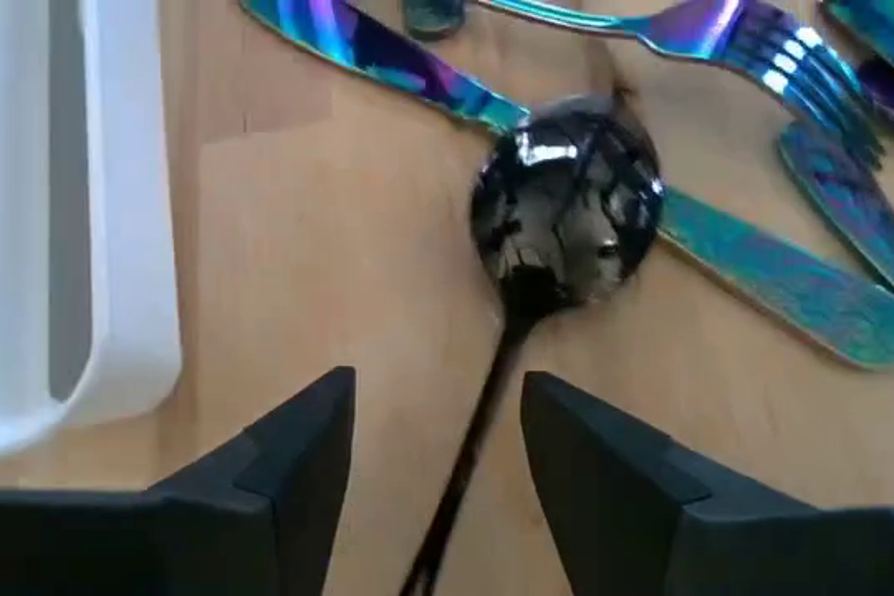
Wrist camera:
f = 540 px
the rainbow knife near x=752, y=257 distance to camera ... 131 millimetres
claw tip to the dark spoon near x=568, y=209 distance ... 53 millimetres
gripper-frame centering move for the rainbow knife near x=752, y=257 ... right 79 millimetres / up 21 millimetres
